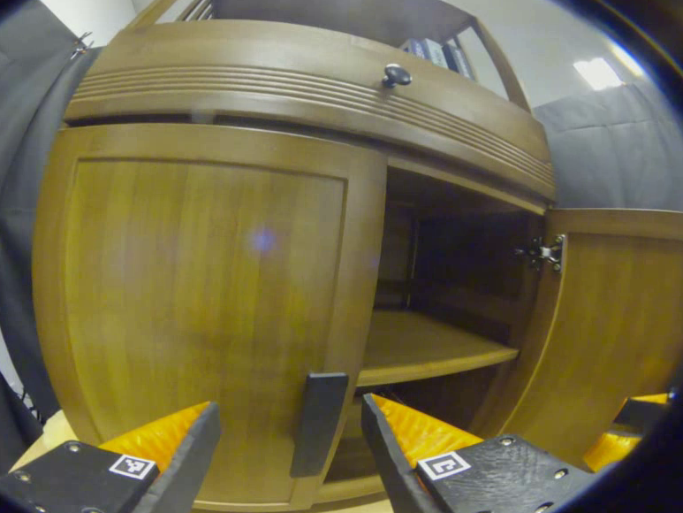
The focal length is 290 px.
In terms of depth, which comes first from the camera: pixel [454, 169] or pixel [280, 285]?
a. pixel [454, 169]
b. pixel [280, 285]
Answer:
b
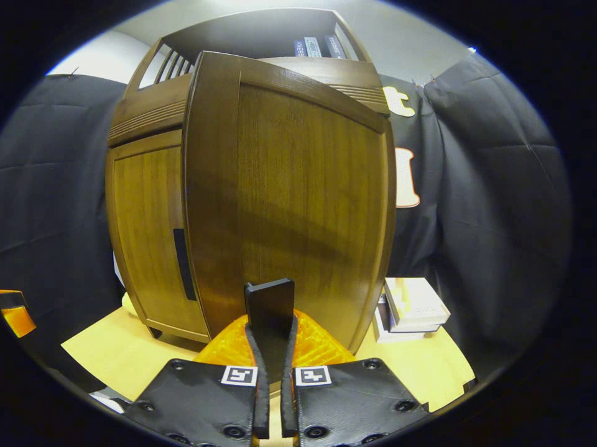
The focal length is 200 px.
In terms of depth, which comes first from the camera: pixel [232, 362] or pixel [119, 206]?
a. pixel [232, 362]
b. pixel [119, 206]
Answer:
a
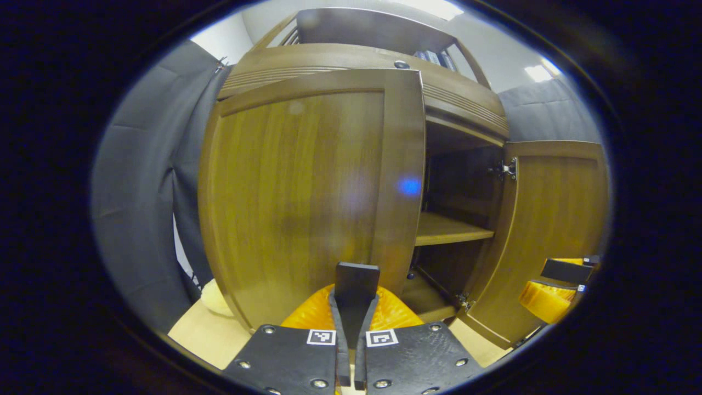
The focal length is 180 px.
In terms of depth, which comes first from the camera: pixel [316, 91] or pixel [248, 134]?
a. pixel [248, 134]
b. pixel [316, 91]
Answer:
b
